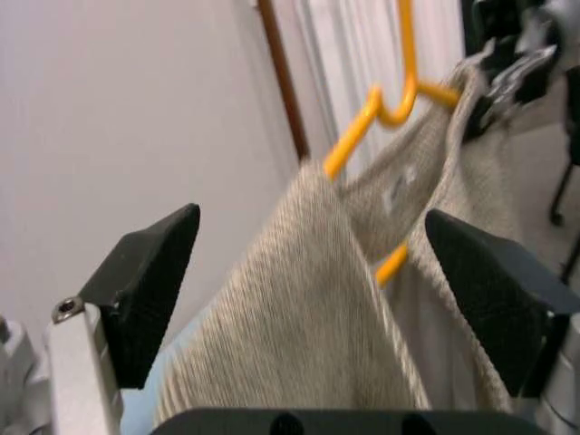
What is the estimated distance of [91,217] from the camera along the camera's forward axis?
530 mm

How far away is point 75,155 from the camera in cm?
50.9

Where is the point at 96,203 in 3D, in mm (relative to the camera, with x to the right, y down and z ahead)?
(-351, -21, 537)

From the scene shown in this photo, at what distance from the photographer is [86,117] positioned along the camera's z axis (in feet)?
1.730

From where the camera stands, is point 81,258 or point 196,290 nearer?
point 81,258

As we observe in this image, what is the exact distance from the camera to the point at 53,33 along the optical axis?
0.505 m

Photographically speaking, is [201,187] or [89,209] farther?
[201,187]

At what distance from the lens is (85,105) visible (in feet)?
1.731

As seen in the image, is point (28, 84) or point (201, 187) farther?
point (201, 187)

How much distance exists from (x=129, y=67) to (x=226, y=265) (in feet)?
1.348

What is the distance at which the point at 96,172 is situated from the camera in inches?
21.13

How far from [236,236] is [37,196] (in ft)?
1.467

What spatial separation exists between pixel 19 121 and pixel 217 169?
0.403 meters

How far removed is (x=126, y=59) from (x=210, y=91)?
221 millimetres

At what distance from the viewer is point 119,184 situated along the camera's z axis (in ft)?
1.879

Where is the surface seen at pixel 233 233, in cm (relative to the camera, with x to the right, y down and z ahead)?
(-15.1, 3.0, 81.6)

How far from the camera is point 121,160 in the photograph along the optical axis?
0.578 meters

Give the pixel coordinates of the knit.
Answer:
[299, 335]
